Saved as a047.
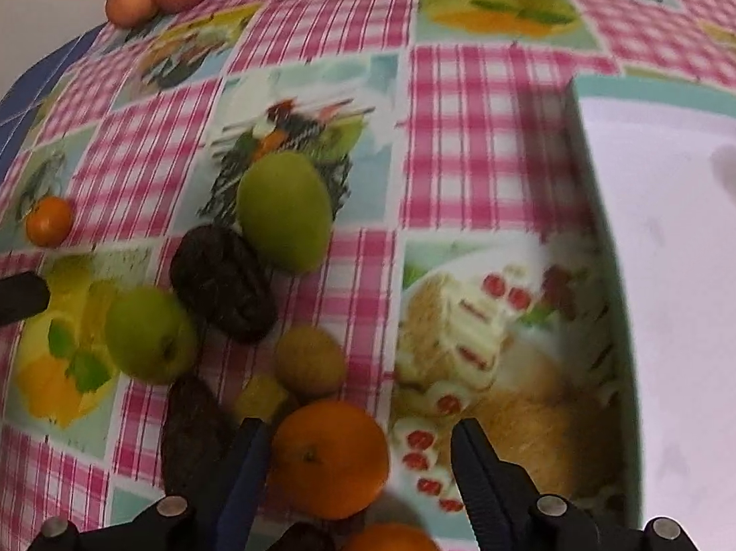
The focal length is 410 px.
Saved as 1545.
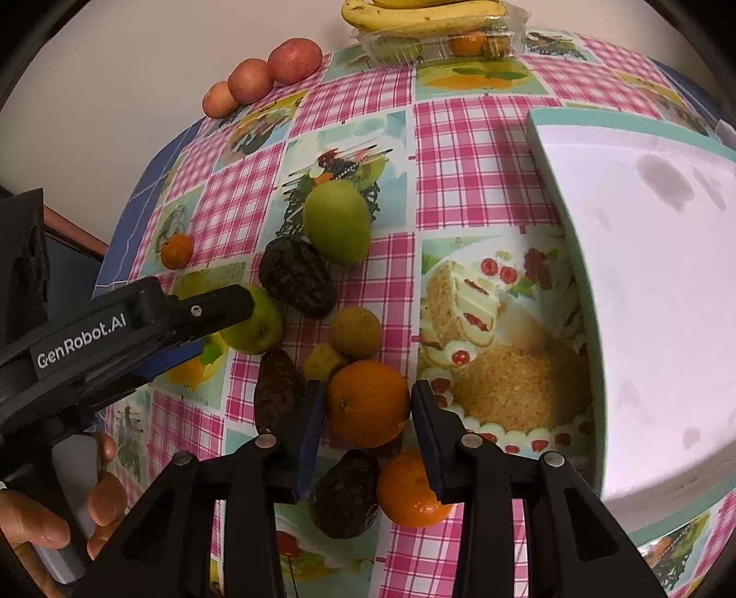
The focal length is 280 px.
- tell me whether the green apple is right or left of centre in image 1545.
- Left.
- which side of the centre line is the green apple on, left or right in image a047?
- Left.
